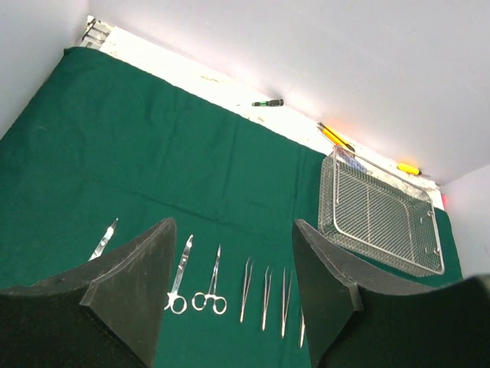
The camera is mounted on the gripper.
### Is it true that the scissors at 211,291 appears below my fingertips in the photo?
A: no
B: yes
B

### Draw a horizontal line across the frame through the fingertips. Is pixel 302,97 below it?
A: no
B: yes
A

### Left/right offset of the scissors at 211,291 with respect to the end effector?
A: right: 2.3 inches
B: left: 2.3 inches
B

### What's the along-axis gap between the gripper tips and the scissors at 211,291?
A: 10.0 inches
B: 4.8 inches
B

